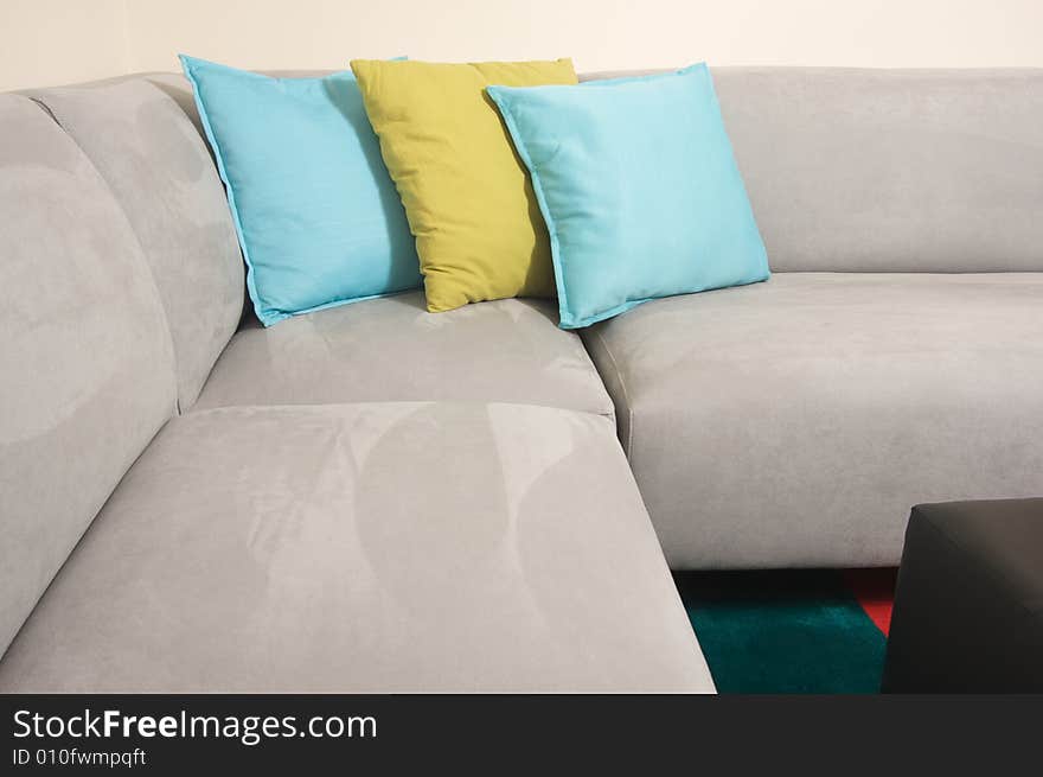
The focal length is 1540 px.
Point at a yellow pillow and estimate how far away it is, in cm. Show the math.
Pixel: (462, 173)
Endpoints: (427, 62), (500, 297)
Size in pixels = √((500 − 427)² + (297 − 62)²) = 246 px
Actual size ≈ 43.3 cm
Depth = focal length × actual size / size in pixels = 1540 × 43.3 / 246 = 271.1 cm
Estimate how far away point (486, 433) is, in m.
2.15
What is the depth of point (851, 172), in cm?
304.7
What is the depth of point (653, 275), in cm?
272.3
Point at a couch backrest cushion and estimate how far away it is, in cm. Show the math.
Pixel: (165, 209)
Endpoints: (110, 83), (219, 354)
Size in pixels = √((219 − 110)² + (354 − 83)²) = 292 px
Actual size ≈ 45.7 cm
Depth = focal length × actual size / size in pixels = 1540 × 45.7 / 292 = 241.0 cm
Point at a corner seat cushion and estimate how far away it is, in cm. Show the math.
Pixel: (410, 356)
Endpoints: (218, 360), (588, 356)
Size in pixels = √((588 − 218)² + (360 − 356)²) = 370 px
Actual size ≈ 59.5 cm
Depth = focal length × actual size / size in pixels = 1540 × 59.5 / 370 = 247.6 cm
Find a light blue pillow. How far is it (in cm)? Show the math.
Pixel: (635, 190)
Endpoints: (552, 88), (711, 287)
Size in pixels = √((711 − 552)² + (287 − 88)²) = 255 px
Actual size ≈ 45.0 cm
Depth = focal length × actual size / size in pixels = 1540 × 45.0 / 255 = 271.8 cm
